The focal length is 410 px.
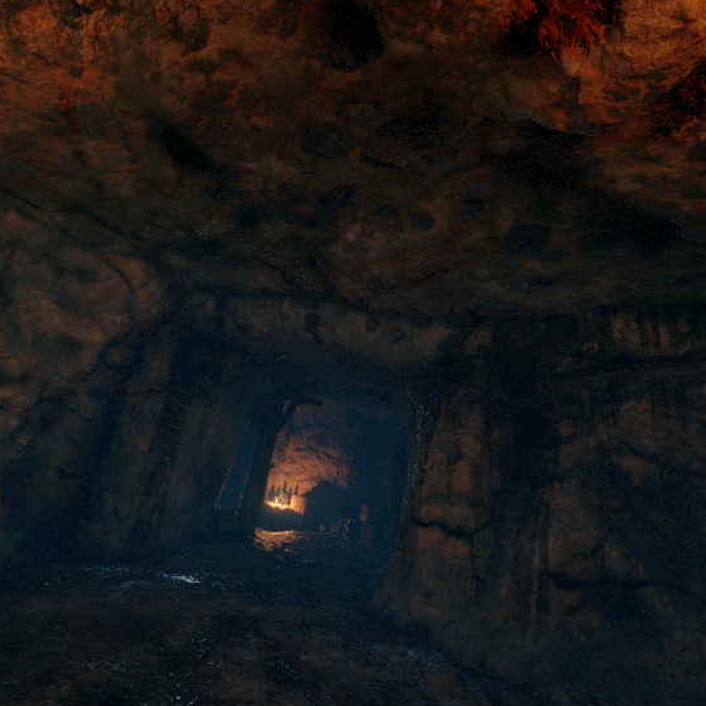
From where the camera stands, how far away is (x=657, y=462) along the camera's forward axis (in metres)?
6.86

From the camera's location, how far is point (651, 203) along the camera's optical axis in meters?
3.80

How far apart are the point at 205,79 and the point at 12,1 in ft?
4.12

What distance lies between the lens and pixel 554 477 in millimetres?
7029

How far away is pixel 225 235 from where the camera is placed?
231 inches

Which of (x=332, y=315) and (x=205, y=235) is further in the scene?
(x=332, y=315)

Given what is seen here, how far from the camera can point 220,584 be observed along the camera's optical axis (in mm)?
6962

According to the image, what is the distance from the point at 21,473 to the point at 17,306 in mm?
3010

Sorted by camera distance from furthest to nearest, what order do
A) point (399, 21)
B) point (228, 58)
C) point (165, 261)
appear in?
point (165, 261)
point (228, 58)
point (399, 21)

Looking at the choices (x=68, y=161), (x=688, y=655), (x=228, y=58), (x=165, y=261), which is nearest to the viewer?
(x=228, y=58)

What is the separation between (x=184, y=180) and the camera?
170 inches

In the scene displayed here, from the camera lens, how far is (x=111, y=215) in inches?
205

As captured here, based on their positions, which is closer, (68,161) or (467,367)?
(68,161)

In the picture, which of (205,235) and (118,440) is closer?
(205,235)

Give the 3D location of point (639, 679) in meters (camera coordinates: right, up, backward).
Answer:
(3.75, -4.26, -5.70)

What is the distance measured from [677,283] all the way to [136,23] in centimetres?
626

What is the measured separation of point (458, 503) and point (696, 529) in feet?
12.6

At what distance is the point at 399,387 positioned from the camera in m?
10.3

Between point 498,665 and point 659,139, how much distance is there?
634 centimetres

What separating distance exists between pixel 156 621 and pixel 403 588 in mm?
3716

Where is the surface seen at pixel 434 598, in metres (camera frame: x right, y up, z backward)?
(1.23, -3.74, -6.54)

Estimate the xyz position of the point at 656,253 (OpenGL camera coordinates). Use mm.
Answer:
(3398, 1124, -4627)

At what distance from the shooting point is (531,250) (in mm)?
5093
